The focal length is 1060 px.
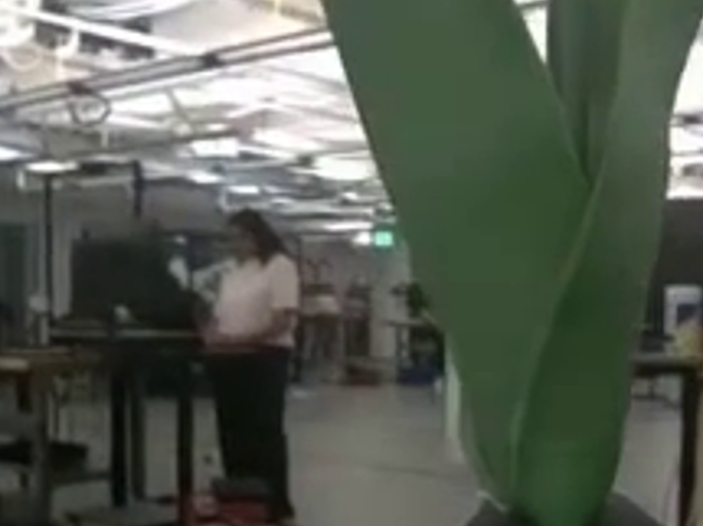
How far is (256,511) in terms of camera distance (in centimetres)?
445.7

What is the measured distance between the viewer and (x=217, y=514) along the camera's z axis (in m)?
4.446

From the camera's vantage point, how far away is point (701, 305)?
3013 mm

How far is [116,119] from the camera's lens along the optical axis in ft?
17.166

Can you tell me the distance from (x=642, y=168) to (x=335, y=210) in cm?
527.2

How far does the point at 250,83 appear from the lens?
209.46 inches

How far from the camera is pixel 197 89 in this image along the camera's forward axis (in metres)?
5.285

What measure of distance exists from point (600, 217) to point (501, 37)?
20 mm

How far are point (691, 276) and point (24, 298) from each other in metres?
3.177

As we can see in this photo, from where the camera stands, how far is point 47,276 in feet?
16.545

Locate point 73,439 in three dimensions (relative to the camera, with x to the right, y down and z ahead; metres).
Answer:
(-1.258, 0.815, 4.926)

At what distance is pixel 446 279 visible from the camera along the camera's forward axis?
101 mm

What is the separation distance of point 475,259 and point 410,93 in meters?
0.017

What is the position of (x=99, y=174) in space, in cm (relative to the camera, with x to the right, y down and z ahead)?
(-116.3, -40.3, 514.4)

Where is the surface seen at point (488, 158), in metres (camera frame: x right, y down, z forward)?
(0.013, -0.010, 0.102)

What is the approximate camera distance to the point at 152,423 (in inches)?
191.54
